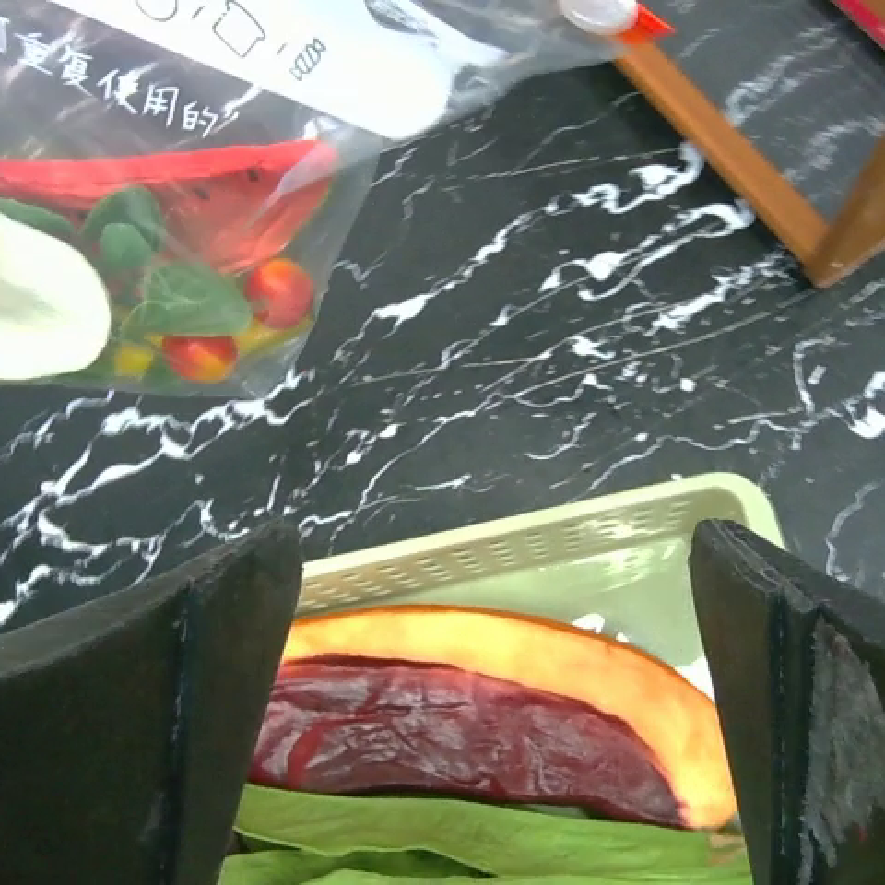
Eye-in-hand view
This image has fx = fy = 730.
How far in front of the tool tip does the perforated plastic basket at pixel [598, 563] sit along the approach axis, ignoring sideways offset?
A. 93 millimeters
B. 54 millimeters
A.
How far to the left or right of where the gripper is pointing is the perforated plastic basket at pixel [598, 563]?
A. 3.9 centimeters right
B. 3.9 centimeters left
A.
